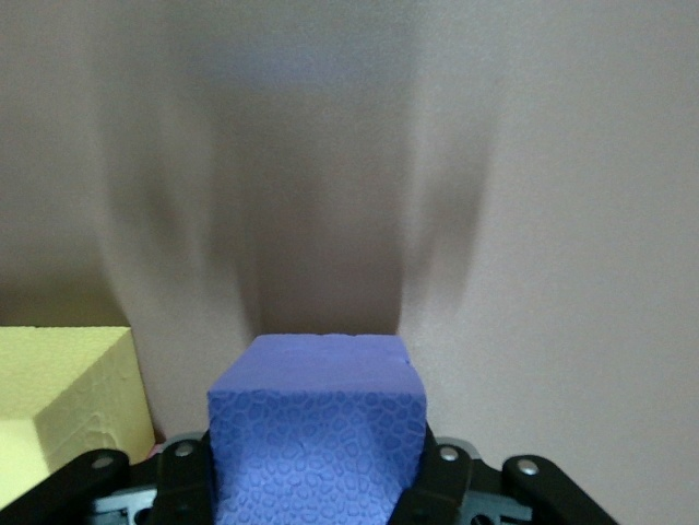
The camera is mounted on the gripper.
I want to know how far the surface at (51,257) is from the camera. Report lengths in mm. -> about 175 millimeters
For this photo, is the purple block seen at (318,439) or the surface at (428,203) closer to the camera? -> the purple block seen at (318,439)
Which is nearer to the camera, would you say: the surface at (117,47) or the surface at (78,476)? -> the surface at (78,476)
How far back from the lens is the surface at (411,339), in mm? -> about 184 millimeters
